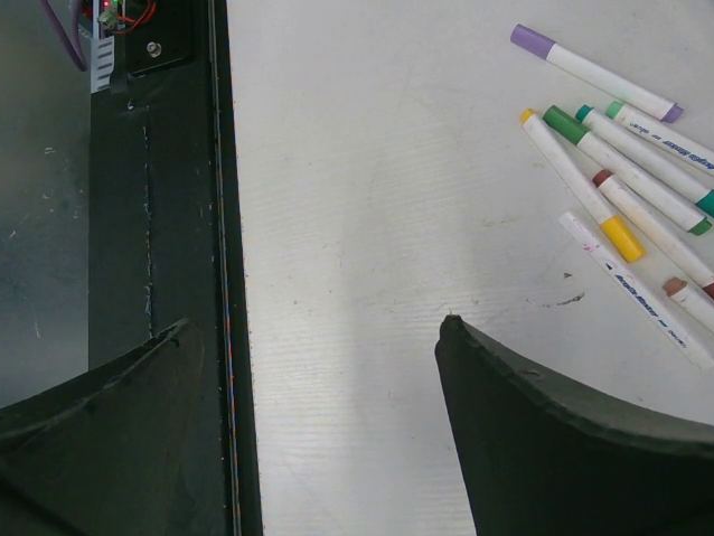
From this camera angle, which side of the green marker at x=683, y=213 should you search to find the purple marker at x=534, y=41: right or left?
left

In a frame centered on the green marker at x=683, y=213 with image x pointing right, is the x coordinate of the purple marker at x=534, y=41 positive or negative?
negative

